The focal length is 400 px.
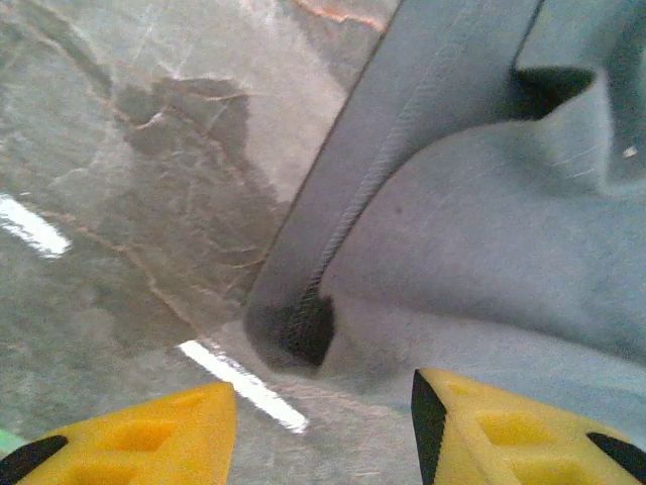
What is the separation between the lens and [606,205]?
14.5 centimetres

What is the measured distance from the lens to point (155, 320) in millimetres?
108

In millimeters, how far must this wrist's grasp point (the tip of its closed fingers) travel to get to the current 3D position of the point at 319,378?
37

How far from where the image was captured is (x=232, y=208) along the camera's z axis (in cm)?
10.6

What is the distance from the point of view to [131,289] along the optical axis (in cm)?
10.4

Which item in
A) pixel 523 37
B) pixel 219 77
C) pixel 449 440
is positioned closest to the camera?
pixel 449 440

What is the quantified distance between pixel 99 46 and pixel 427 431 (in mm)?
110

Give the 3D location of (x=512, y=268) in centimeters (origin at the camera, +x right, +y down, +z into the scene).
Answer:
(6.9, 0.9, 14.0)

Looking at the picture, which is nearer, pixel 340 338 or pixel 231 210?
pixel 231 210

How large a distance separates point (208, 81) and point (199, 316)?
0.062 metres

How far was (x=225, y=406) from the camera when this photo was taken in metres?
0.086

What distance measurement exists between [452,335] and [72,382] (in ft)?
0.388

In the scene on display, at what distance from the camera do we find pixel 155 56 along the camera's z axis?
0.092 meters

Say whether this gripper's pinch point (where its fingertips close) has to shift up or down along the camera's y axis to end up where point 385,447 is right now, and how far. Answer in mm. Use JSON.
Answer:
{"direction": "down", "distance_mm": 41}

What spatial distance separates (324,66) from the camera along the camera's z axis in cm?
10.3

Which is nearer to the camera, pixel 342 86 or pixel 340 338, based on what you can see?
pixel 342 86

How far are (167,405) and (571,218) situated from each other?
144mm

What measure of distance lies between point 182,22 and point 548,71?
0.103 m

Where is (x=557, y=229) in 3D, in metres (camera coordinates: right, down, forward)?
(0.086, -0.005, 0.142)

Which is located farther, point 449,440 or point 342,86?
point 342,86

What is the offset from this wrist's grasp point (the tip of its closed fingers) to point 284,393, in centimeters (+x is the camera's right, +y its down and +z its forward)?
(-1.2, 1.3, 3.3)

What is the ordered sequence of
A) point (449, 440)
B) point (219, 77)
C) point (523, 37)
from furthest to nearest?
point (523, 37), point (219, 77), point (449, 440)

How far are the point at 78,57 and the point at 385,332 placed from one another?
0.368ft

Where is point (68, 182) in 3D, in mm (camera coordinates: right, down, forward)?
(-59, -14, 93)

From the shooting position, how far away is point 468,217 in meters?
0.129

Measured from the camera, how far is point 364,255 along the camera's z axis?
0.122 m

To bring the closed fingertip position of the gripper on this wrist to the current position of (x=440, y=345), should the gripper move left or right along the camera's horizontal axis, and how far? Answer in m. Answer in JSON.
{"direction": "right", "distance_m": 0.041}
